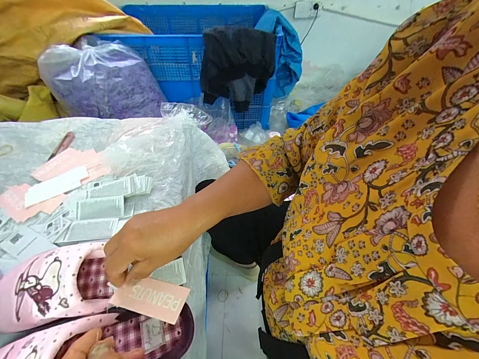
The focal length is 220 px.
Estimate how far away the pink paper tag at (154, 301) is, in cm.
29.6
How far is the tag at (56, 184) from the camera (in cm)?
45.7
